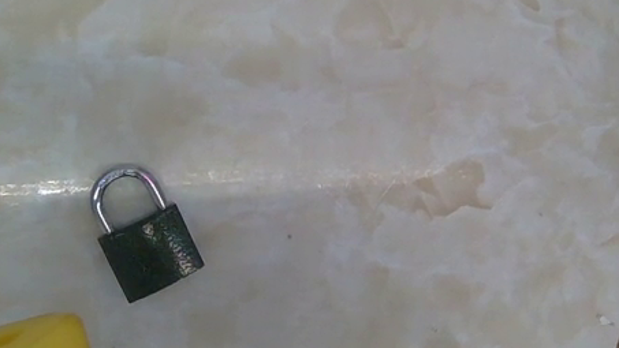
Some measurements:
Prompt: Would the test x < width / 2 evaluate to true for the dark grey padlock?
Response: Yes.

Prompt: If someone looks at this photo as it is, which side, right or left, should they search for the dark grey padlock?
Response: Left.

